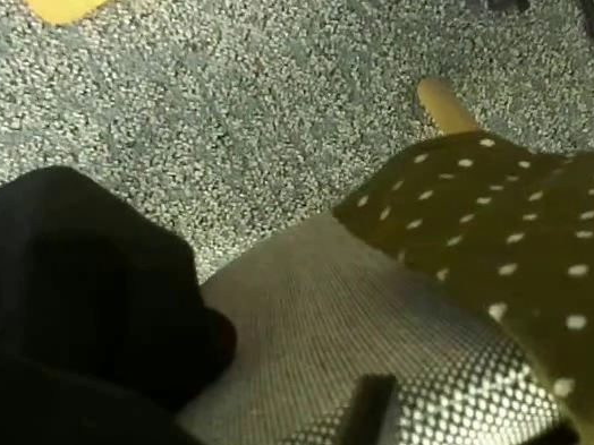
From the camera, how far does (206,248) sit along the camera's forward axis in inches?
38.74

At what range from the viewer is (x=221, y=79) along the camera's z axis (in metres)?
0.95

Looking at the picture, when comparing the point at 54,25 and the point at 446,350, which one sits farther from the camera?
the point at 54,25

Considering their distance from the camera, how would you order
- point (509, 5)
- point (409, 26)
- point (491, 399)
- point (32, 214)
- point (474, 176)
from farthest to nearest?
point (409, 26), point (509, 5), point (32, 214), point (474, 176), point (491, 399)

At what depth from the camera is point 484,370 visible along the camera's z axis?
0.16 m

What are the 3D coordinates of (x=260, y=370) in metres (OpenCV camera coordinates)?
(-0.009, 0.040, 0.225)

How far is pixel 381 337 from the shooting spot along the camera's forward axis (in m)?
0.19

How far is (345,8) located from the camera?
0.94 metres

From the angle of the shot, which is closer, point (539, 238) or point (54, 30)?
point (539, 238)

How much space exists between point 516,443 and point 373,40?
81.5 centimetres

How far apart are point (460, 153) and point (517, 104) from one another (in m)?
0.75

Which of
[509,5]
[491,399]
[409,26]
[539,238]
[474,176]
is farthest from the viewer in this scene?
[409,26]

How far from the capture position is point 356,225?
0.25 m

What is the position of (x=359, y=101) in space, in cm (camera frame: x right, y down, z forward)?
(7.3, -13.7, 95.5)

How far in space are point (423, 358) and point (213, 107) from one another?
803 millimetres

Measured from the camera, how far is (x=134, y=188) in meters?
0.97

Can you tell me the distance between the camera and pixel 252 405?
0.20 meters

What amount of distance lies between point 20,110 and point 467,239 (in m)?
0.83

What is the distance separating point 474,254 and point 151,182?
2.650 feet

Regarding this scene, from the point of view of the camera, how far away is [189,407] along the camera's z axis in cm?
23.1

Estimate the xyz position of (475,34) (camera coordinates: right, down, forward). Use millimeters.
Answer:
(203, -215, 946)

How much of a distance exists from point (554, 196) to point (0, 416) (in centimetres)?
13.3

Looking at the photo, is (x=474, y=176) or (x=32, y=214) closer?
(x=474, y=176)
